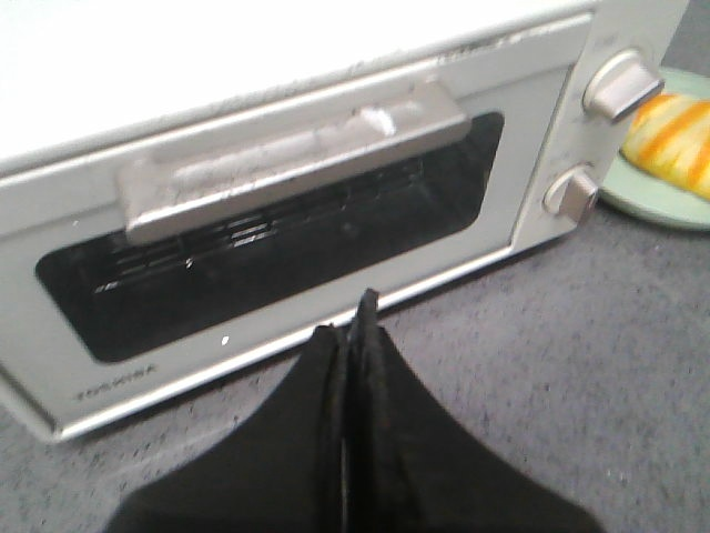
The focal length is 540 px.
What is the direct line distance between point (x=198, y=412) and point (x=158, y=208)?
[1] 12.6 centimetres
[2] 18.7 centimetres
2
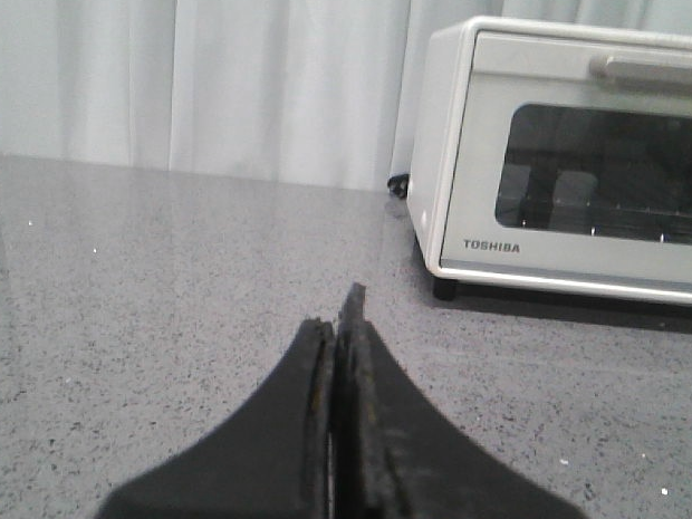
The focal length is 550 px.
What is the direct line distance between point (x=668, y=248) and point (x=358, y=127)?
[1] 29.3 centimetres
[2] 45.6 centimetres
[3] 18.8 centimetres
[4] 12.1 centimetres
2
